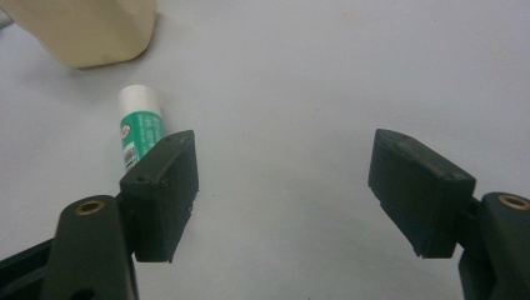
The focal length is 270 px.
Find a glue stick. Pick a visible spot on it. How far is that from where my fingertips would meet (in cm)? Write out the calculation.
Where the fingertips would meet: pixel (285, 170), depth ≈ 11.2 cm
Glue stick: pixel (140, 123), depth ≈ 15.8 cm
Forward = object depth - fingertip depth = 15.8 - 11.2 = 4.6 cm
Right of the fingertips ≈ -8.1 cm
Down from the fingertips ≈ -2.4 cm
Total distance = √(forward² + right² + down²) = √(4.6² + (-8.1)² + (-2.4)²) = 9.6 cm
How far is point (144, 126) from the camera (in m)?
0.16
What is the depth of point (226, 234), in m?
0.14
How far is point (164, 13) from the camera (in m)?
0.26
